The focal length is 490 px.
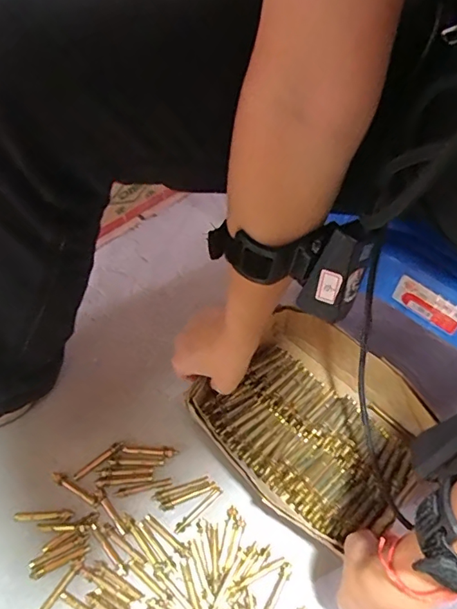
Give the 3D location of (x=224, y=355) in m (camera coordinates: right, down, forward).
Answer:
(-0.003, 0.044, 0.421)

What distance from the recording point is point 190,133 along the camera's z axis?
30.6 centimetres

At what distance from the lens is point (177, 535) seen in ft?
1.548

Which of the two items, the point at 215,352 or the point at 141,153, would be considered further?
the point at 215,352

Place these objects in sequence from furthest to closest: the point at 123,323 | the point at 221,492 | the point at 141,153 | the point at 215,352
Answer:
the point at 123,323 → the point at 221,492 → the point at 215,352 → the point at 141,153

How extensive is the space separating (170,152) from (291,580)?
0.386 metres

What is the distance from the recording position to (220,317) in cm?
43.9

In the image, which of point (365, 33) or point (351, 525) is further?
point (351, 525)

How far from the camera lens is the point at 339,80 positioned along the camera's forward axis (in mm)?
230

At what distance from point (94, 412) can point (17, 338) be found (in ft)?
0.528

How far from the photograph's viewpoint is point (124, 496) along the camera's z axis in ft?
1.610

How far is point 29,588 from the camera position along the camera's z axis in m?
0.454

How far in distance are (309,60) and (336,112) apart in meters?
0.028

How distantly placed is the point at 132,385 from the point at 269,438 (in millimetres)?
172

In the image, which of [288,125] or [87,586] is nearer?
[288,125]

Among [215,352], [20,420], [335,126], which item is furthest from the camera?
[20,420]

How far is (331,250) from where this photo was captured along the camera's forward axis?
30.2 centimetres

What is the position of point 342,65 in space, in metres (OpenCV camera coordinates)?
(0.052, -0.107, 0.225)

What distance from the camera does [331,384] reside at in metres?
0.531

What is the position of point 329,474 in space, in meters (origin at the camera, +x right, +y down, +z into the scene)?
(0.099, 0.165, 0.466)

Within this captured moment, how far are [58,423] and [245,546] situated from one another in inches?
9.42

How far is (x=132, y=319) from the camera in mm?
601

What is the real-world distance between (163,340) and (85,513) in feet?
0.676
